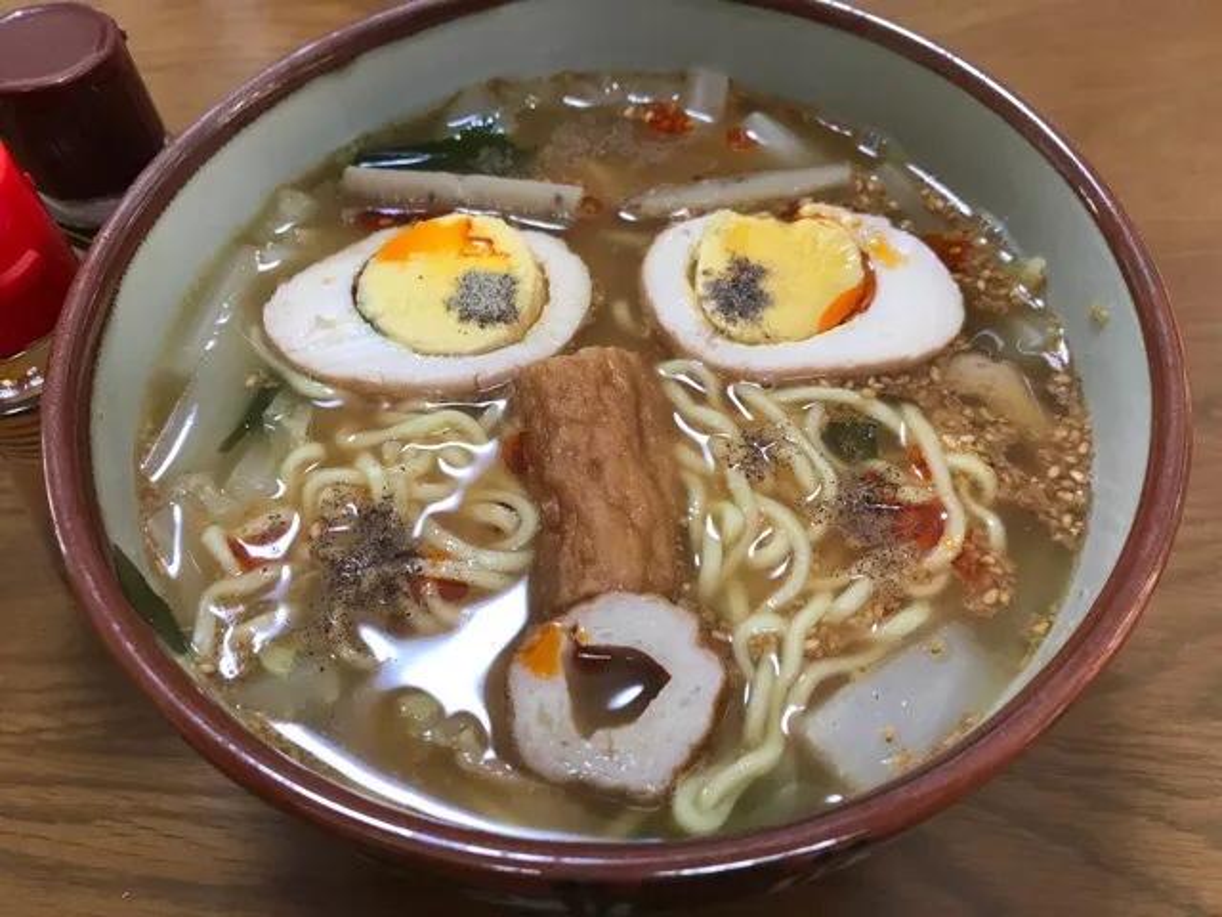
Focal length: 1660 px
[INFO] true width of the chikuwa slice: 3.3cm.
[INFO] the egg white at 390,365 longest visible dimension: 5.3cm.
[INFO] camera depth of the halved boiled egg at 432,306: 27.8cm.
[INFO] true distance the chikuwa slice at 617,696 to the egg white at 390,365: 7.0cm.
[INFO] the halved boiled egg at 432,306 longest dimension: 5.5cm.
